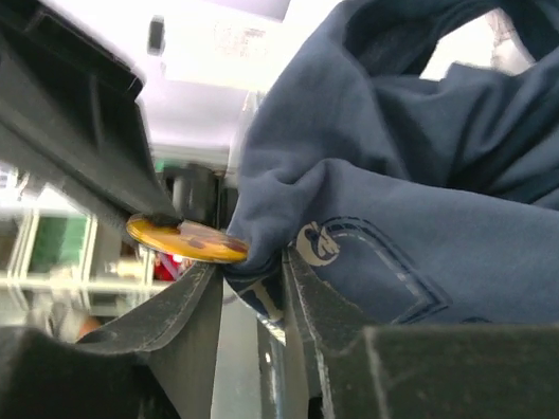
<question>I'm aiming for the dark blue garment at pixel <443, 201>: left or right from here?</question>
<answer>right</answer>
